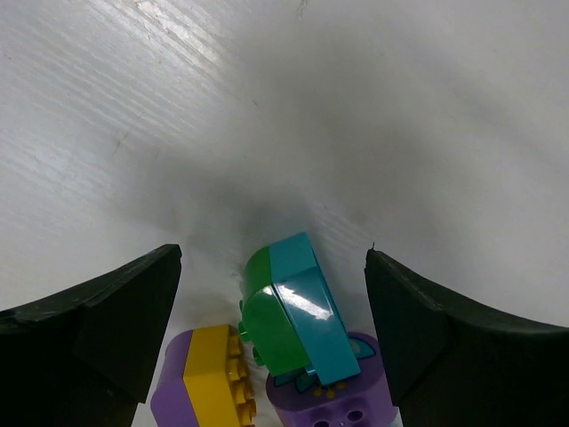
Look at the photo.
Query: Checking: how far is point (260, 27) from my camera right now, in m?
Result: I'd say 0.131 m.
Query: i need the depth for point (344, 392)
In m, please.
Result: It's 0.159 m away.
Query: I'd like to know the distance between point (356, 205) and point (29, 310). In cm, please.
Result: Estimated: 12.7 cm.
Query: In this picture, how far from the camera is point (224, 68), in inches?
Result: 5.3 in, roughly.
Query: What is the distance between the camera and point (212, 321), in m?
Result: 0.181 m.
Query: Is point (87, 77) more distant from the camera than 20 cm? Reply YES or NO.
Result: NO
